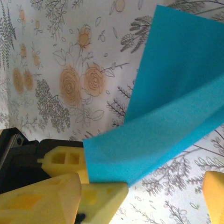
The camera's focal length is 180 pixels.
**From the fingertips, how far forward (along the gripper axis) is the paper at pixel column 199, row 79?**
29 millimetres

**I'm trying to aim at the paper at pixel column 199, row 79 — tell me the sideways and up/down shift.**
32 millimetres to the right / 45 millimetres up

